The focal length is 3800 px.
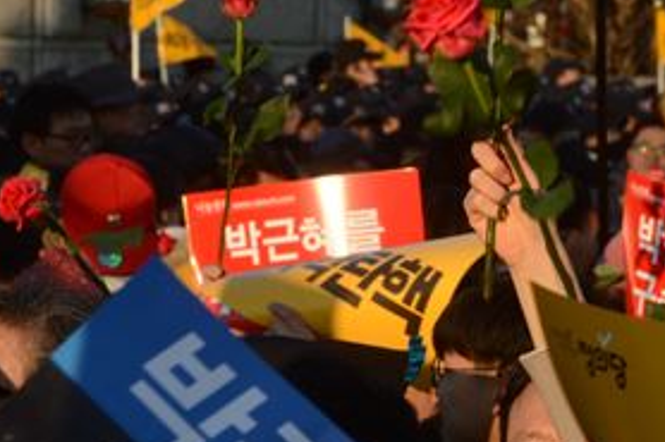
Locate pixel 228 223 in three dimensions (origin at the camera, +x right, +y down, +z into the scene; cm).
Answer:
(-24, 1, 875)

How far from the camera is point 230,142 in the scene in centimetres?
834

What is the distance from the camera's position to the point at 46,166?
35.9 ft

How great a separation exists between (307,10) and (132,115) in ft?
58.1

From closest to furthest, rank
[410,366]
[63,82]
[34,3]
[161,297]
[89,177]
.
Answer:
[161,297], [410,366], [89,177], [63,82], [34,3]

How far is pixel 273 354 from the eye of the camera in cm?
517

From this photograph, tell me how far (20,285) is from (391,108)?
1169 centimetres

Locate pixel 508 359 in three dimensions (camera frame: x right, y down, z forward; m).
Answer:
(0.30, 0.23, 6.43)

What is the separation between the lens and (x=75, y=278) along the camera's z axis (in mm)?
6749

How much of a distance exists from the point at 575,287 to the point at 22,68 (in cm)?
2311

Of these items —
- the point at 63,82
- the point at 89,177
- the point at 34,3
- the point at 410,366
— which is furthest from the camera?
the point at 34,3

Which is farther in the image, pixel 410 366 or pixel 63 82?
pixel 63 82

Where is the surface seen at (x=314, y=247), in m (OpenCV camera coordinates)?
(-0.04, 0.06, 8.64)

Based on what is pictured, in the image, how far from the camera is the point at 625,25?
38.2 metres

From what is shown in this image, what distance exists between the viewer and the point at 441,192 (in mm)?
9013

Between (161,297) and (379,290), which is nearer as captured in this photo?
(161,297)

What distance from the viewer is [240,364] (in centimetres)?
344

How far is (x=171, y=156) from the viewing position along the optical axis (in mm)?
11383

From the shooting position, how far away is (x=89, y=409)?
341cm

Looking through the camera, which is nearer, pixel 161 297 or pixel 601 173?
pixel 161 297

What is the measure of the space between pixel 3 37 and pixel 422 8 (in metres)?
23.4

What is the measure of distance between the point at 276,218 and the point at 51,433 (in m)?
5.36

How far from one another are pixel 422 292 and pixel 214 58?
1223 cm
